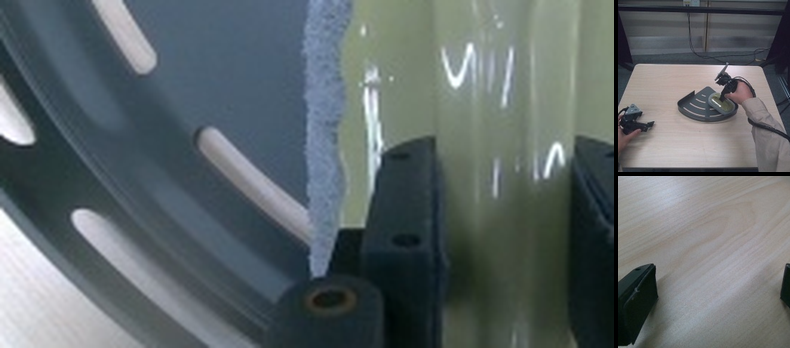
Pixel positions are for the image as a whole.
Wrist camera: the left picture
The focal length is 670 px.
Tell me the distance between the camera and the spot at pixel (452, 167). Use centimetres. Answer: I'd say 9.3 cm.
Which object, the oval scrubber at (499, 17) or the spot at pixel (26, 93), has more distance to the camera? Answer: The more distant is the spot at pixel (26, 93).
What's the front-to-back distance from the spot at pixel (415, 318) to the spot at pixel (323, 38), relative to the camera? Use centimetres. Answer: About 5.1 cm further away.
How much extra distance from the camera does the spot at pixel (443, 165) have compared with the spot at pixel (311, 325)? Use centimetres. Answer: Depth difference is 2.5 cm.
How far would I have to move to get from the spot at pixel (19, 321) to the oval scrubber at (499, 17) in a straight line? Use centimetres. Answer: The distance is about 17.1 cm.
Next, the distance between the spot at pixel (452, 167) and the spot at pixel (311, 325). Use centimetres. Answer: Straight line: 3.5 cm.
Distance between the spot at pixel (26, 93) and the spot at pixel (415, 318) please
Use centimetres. Answer: Straight line: 14.8 cm.
